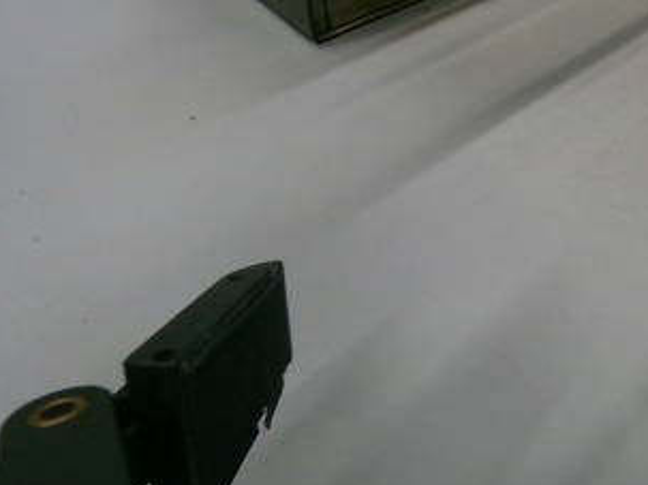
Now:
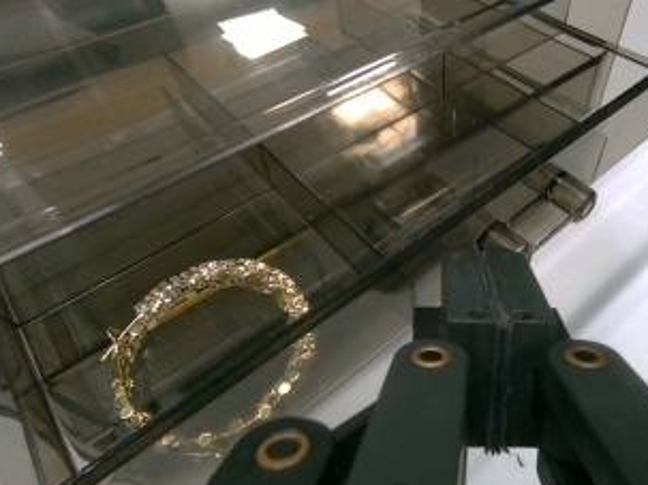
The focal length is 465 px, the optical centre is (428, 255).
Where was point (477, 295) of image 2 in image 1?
on the gripper
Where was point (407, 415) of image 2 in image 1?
on the gripper
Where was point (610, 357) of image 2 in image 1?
on the gripper
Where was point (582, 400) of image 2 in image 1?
on the gripper
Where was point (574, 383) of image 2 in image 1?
on the gripper
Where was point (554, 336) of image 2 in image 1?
on the gripper
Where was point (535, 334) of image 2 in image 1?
on the gripper
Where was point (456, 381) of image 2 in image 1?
on the gripper
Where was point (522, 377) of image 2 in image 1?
on the gripper
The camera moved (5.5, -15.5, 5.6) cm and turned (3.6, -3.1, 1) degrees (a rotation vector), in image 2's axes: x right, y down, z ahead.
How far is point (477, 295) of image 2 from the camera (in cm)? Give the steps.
In image 1: it moves with the camera, so can't triangulate
Estimated depth ≈ 8.8 cm
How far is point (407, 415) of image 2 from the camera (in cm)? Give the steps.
In image 1: it moves with the camera, so can't triangulate
Estimated depth ≈ 5.9 cm
